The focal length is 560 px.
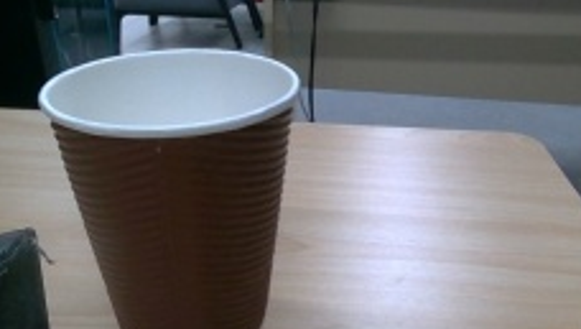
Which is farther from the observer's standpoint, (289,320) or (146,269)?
(289,320)

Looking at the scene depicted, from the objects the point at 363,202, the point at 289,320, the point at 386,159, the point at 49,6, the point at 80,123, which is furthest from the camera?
the point at 49,6

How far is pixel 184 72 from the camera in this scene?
0.745 feet

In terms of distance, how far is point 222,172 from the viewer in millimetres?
167

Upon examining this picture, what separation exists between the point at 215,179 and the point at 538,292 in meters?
0.18

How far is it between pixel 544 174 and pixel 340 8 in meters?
1.24

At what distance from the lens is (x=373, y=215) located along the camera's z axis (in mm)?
330

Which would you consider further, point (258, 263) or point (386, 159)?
point (386, 159)

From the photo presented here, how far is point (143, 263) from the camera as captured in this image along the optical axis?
18.1cm

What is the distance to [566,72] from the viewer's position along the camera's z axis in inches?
60.07

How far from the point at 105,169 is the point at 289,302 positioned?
0.402 feet

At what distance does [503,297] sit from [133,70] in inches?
7.69

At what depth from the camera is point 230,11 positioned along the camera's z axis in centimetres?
367.6

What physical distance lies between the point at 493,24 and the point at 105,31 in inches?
53.40

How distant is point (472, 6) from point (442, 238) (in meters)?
1.33

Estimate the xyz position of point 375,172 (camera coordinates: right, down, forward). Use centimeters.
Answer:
(5.8, 0.6, 38.3)

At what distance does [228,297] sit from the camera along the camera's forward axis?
0.20 metres

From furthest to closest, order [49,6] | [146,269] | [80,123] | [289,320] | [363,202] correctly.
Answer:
[49,6]
[363,202]
[289,320]
[146,269]
[80,123]

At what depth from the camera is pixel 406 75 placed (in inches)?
62.52

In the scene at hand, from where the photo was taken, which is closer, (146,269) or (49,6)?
(146,269)

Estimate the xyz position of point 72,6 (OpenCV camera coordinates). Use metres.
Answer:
(-0.703, -0.506, 1.808)

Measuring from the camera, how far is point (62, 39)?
1.74 meters

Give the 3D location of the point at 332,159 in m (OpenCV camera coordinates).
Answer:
(0.030, -0.003, 0.403)
